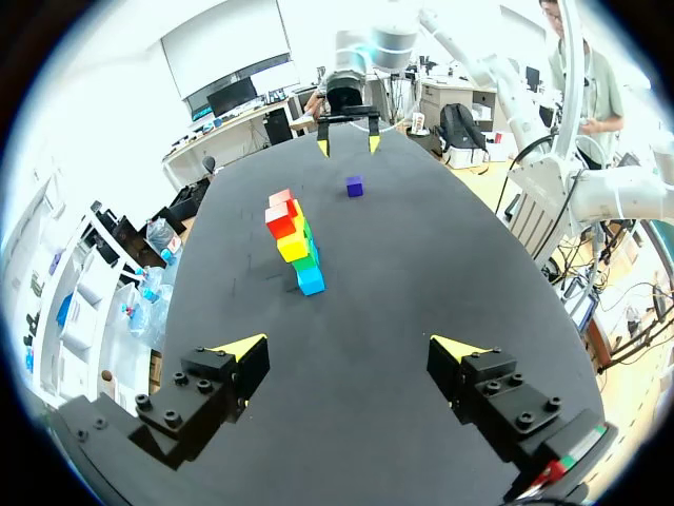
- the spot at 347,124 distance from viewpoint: 75.4 centimetres
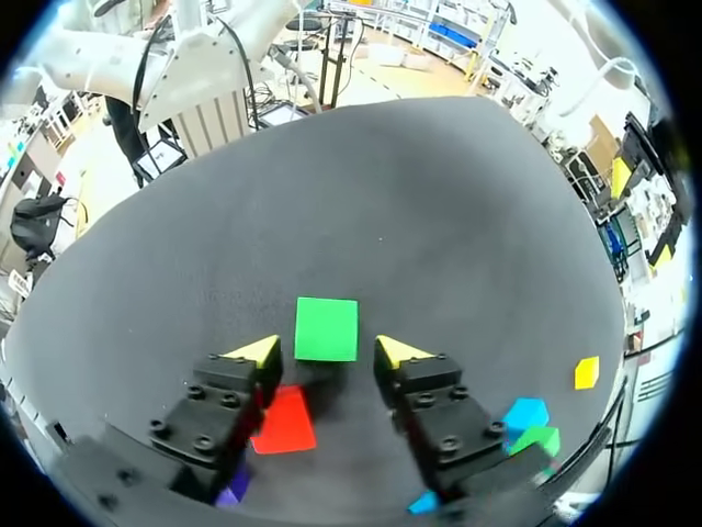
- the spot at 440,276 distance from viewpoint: 15.7 centimetres
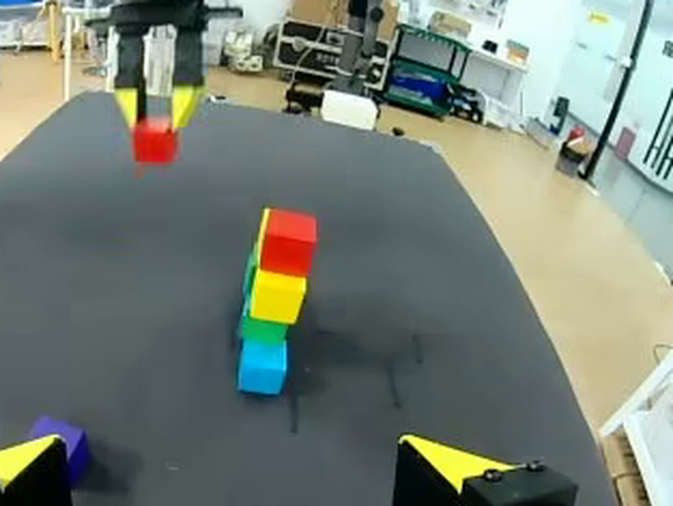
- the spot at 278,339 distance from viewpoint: 31.5 centimetres
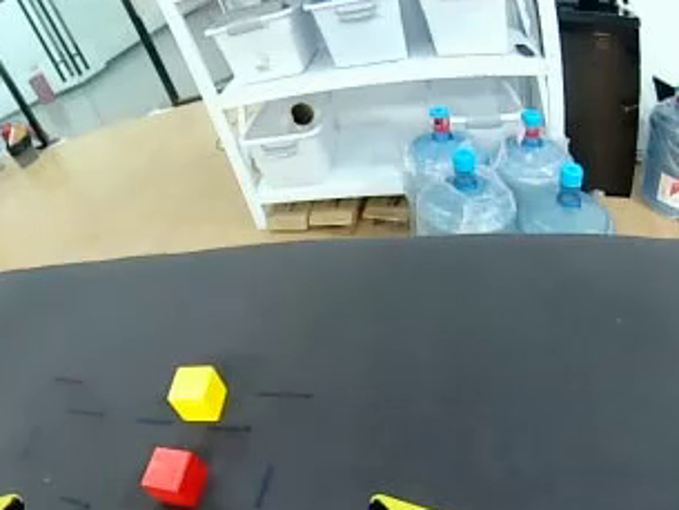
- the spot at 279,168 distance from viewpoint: 168.3 centimetres
